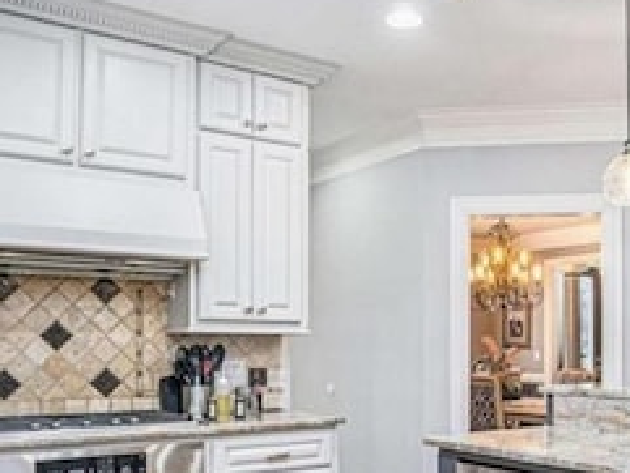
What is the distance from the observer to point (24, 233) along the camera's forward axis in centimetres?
334

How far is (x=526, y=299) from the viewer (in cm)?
876

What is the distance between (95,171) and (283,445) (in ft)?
4.77

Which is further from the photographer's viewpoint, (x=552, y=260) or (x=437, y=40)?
(x=552, y=260)

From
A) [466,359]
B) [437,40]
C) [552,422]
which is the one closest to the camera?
[552,422]

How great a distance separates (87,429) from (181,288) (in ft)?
2.89

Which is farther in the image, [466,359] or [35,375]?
[466,359]

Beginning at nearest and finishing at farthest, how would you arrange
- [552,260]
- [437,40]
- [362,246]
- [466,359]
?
[437,40] < [466,359] < [362,246] < [552,260]

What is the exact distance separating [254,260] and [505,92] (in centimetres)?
178

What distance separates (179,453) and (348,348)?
2534 millimetres

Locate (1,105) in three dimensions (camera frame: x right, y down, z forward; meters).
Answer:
(-1.21, -0.49, 3.48)

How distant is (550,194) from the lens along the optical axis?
466 cm

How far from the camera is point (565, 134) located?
468cm

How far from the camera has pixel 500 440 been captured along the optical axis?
2661 mm

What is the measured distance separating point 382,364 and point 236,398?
1631 mm

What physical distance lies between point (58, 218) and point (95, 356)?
30.3 inches

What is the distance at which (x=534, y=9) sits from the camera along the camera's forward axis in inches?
133

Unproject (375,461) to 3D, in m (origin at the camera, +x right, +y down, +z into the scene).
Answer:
(0.43, 1.59, 5.24)

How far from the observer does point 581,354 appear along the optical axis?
8.07 meters

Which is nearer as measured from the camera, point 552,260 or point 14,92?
point 14,92

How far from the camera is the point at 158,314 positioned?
404 cm

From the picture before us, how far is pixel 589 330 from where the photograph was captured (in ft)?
26.1

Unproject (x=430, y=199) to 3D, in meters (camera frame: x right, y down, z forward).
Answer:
(0.76, -0.22, 4.97)
